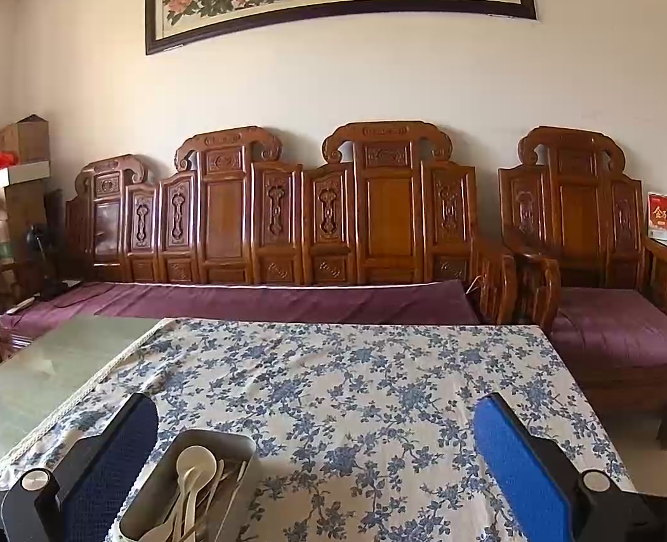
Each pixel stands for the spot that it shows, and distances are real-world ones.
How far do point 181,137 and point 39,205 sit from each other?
0.97m

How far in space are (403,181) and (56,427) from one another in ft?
4.58

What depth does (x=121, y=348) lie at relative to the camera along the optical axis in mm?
848

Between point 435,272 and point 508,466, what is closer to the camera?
point 508,466

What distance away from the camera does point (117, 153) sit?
176.1 centimetres

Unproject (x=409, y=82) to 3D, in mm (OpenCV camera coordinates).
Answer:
(314, -771, 1451)

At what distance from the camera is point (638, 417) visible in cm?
88.4

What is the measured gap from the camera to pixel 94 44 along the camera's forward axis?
1606 mm

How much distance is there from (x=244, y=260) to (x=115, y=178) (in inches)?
33.93

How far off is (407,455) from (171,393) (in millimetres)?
447

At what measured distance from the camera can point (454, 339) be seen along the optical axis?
831 millimetres

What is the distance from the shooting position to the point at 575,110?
1.33 meters

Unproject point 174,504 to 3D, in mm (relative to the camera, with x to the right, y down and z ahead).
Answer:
(-203, 301, 409)

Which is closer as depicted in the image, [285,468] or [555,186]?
[285,468]

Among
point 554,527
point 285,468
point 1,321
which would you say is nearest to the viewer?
point 554,527

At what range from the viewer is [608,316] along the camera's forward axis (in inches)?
41.41

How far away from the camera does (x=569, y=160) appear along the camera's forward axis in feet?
4.44

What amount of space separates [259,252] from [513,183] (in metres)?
1.09

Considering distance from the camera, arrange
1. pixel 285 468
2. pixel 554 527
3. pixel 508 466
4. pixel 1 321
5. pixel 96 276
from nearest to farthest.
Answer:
pixel 554 527 → pixel 508 466 → pixel 285 468 → pixel 1 321 → pixel 96 276

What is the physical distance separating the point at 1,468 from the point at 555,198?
72.88 inches

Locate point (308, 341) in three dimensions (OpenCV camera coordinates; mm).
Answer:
(-56, 157, 859)

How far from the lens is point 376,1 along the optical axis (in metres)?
1.35

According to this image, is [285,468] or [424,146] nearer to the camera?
[285,468]
